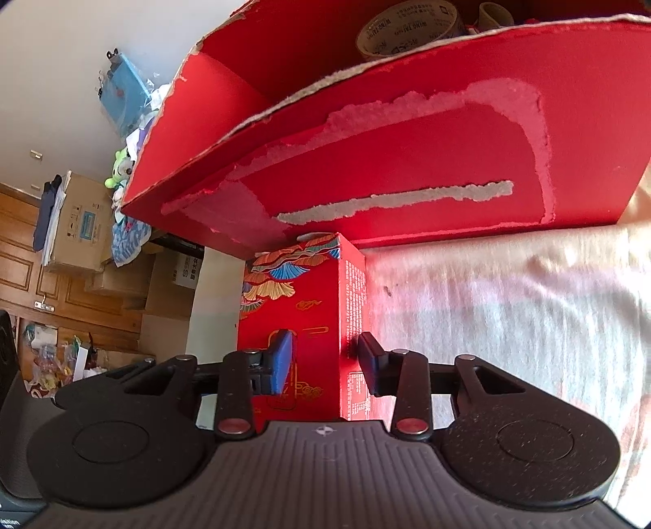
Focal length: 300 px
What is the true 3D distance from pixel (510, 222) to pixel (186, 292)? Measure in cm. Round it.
Just about 136 cm.
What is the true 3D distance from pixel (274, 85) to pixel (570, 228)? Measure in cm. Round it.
Just about 30 cm.
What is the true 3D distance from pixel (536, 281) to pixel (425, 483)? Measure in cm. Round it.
Just about 14 cm.
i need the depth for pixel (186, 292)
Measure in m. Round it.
That's 1.27 m.
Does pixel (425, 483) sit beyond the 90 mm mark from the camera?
no
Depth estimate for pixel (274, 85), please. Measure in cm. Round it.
28 cm, roughly.
